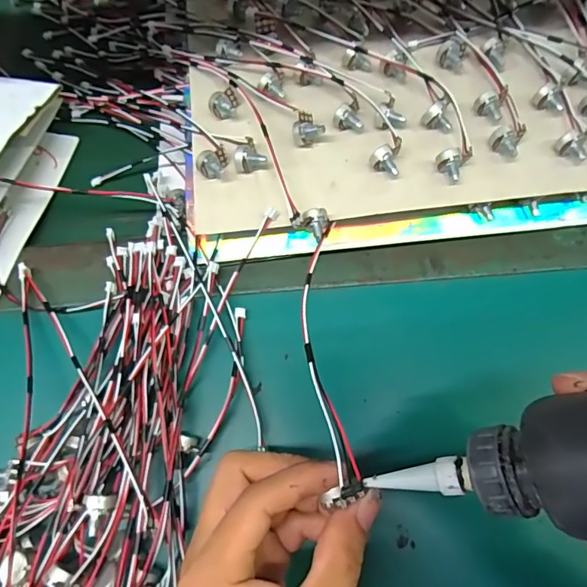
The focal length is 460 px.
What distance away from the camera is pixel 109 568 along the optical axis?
0.240 m

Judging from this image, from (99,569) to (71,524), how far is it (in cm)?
2.8

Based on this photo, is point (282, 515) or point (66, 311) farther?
point (66, 311)

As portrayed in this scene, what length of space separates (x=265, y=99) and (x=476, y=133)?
0.149 m

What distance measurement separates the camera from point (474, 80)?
0.332 metres

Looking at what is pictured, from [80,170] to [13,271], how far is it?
9.7cm

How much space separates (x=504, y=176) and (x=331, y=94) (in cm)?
13.5

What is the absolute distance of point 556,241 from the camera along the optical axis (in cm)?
32.2

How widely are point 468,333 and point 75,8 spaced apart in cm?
44.3

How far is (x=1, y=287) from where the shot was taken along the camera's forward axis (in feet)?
1.040

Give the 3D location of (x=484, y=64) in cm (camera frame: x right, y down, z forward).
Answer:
(13.7, -16.4, 32.6)

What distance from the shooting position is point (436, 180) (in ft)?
1.001

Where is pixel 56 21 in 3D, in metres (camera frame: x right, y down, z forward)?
(-0.218, -0.251, 0.420)

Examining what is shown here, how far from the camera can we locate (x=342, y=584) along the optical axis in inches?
7.05

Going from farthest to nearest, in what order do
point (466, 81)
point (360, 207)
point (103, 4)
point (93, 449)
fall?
point (103, 4), point (466, 81), point (360, 207), point (93, 449)

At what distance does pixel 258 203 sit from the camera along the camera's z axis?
0.304 metres

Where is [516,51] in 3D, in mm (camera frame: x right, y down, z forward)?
(164, -178, 335)

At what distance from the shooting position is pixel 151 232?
0.325 meters

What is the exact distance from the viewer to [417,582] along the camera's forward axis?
0.833 ft

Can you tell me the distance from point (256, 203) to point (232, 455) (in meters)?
0.163

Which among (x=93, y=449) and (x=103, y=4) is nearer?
(x=93, y=449)

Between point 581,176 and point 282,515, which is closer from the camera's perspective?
point 282,515

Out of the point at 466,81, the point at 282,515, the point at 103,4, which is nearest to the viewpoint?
the point at 282,515
